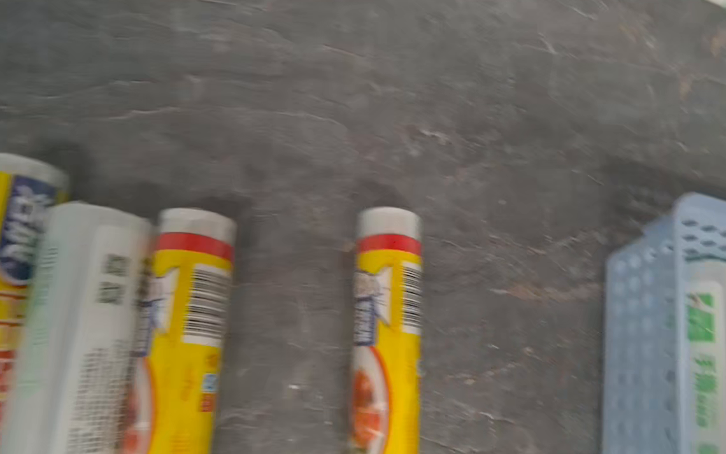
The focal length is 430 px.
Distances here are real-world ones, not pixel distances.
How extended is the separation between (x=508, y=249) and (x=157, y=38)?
0.927 ft

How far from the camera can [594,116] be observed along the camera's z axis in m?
0.353

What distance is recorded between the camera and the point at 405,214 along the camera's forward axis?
26.3 cm

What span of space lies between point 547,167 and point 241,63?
240 mm

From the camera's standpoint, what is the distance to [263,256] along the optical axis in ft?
0.937

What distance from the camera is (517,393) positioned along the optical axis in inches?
10.62

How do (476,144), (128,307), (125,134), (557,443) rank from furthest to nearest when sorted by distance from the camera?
(476,144), (125,134), (557,443), (128,307)

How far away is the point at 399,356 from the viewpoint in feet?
0.764

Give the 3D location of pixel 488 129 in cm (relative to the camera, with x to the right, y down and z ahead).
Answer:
(10.1, -7.1, 33.7)

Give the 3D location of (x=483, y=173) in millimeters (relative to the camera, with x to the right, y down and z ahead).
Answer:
(94, -38, 323)

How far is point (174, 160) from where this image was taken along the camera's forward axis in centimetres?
30.1

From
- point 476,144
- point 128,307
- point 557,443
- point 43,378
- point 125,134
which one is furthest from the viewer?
point 476,144

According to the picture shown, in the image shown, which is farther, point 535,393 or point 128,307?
point 535,393

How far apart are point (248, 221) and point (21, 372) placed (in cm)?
13.2

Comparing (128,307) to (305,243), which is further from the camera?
(305,243)

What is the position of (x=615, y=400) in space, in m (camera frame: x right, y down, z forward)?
(0.168, 0.108, 0.256)

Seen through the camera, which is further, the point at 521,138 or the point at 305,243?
the point at 521,138

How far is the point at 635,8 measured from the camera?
0.402 meters

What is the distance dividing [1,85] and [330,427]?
0.285m

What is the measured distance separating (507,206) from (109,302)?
0.255 metres

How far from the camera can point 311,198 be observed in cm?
30.2

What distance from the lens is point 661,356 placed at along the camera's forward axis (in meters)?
0.223

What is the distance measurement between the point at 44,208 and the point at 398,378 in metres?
0.205
